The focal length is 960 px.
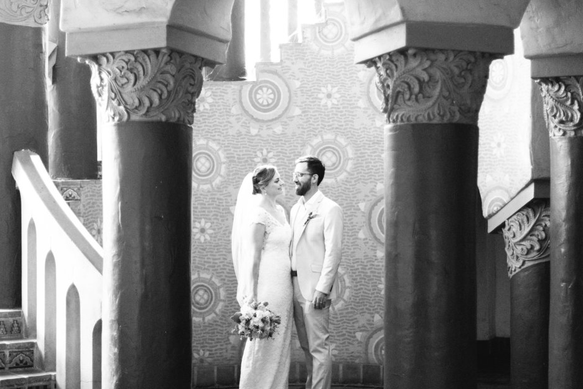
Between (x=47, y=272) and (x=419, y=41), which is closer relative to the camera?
(x=419, y=41)

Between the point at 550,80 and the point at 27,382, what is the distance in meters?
4.12

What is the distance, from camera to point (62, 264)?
635cm

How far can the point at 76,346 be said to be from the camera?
629 centimetres

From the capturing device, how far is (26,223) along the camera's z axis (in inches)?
268

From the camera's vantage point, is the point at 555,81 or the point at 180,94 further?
the point at 555,81

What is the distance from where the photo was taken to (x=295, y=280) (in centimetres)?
785

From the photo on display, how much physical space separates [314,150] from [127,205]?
4.44 metres

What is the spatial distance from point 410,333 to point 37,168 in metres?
3.10

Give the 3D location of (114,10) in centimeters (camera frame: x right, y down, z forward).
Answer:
(-98, -102, 531)

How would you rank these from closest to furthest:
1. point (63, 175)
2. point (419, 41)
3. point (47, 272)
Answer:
point (419, 41)
point (47, 272)
point (63, 175)

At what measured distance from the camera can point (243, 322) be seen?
7.35 meters

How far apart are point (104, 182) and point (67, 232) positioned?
1061mm

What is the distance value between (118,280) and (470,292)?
1.96 metres

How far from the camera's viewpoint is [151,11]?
5.25 meters

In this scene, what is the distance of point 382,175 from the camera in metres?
9.41

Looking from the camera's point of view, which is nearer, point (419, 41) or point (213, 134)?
point (419, 41)

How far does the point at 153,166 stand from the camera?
209 inches

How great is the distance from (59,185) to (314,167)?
2.29 meters

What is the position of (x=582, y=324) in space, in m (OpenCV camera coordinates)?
(2.03, 0.91, 6.65)

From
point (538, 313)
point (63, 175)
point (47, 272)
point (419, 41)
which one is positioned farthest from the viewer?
point (63, 175)

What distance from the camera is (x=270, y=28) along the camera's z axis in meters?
16.0

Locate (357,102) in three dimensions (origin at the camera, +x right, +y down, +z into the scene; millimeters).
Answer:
(658, -913, 9515)
